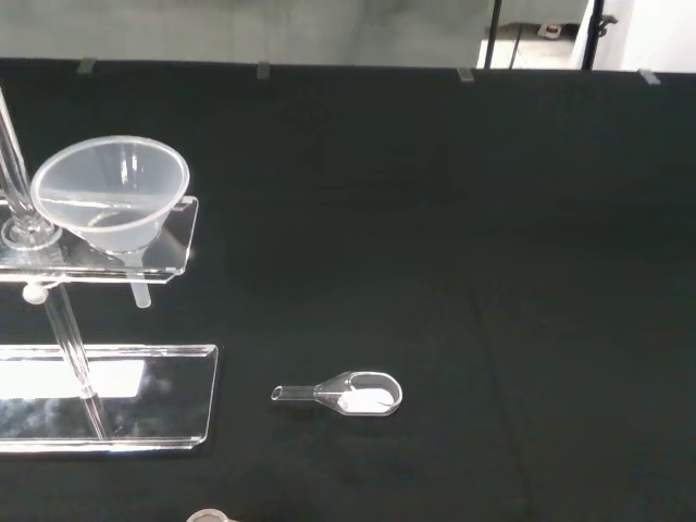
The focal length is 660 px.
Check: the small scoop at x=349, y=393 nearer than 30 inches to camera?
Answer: yes
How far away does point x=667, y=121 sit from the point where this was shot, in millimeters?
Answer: approx. 926 millimeters
